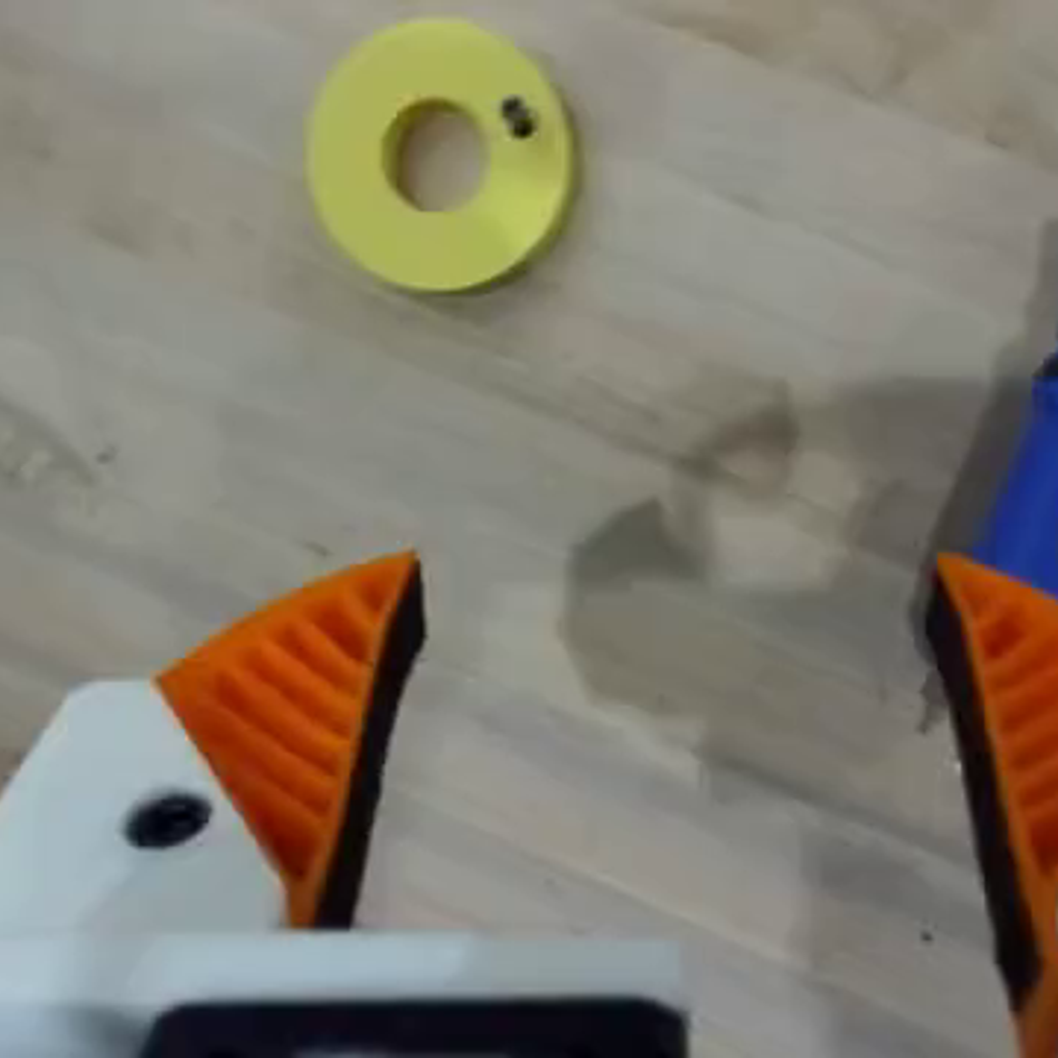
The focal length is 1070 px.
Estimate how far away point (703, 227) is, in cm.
36.1
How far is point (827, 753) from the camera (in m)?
0.370
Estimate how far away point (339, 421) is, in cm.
38.0
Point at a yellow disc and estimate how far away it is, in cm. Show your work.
Location: (433, 60)
Edges: (310, 154), (574, 154)
Size in the image = 574 - 310 = 264 px
Physical size ≈ 8.9 cm
Distance = focal length × physical size / size in the image = 1070 × 8.9 / 264 = 36.1 cm
